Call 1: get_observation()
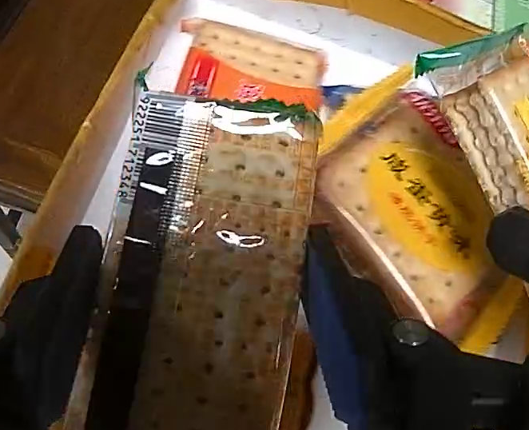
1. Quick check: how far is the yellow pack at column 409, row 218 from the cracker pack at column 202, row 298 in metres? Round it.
Around 0.08 meters.
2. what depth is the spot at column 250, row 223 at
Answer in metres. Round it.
Around 0.11 meters.
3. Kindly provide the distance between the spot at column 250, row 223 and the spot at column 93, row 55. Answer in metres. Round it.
Around 0.48 meters.
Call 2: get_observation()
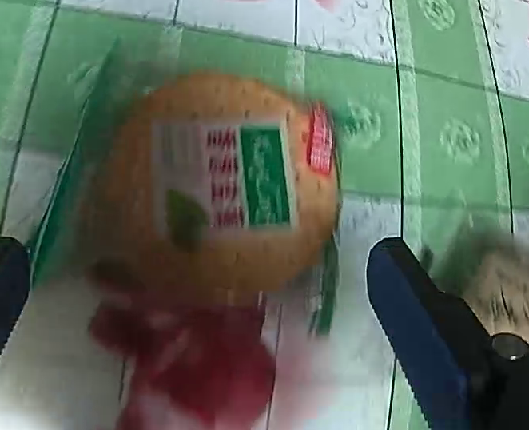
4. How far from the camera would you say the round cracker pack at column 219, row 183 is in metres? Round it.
Around 0.15 meters.
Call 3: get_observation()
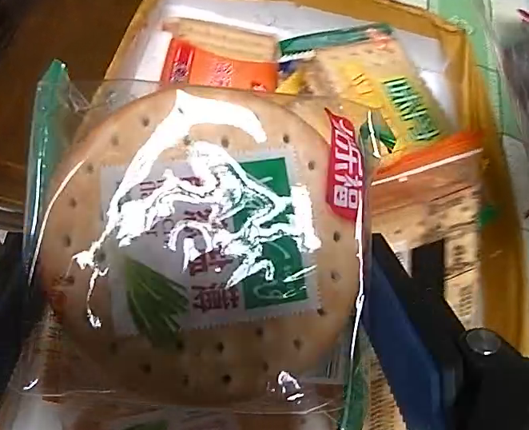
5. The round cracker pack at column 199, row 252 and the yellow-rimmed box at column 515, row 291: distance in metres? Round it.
Around 0.15 meters.
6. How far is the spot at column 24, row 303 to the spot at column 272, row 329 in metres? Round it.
Around 0.05 meters.
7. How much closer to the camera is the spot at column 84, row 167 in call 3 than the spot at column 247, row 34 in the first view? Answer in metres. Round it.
0.09 meters.
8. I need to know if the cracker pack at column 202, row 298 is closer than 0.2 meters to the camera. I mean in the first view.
Yes.
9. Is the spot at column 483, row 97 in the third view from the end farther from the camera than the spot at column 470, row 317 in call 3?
No.
